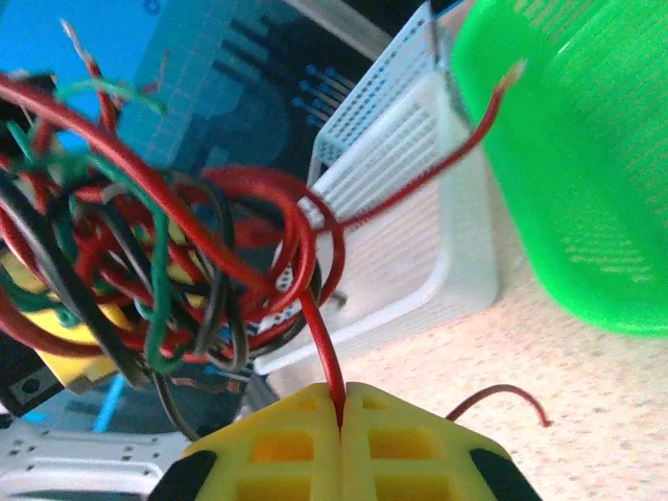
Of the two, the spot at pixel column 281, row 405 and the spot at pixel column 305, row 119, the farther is the spot at pixel column 305, row 119.
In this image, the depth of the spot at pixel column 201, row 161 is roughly 29.7 inches.
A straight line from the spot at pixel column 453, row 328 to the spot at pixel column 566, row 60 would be 11.2 inches long.
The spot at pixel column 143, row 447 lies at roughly 17.5 inches from the camera.
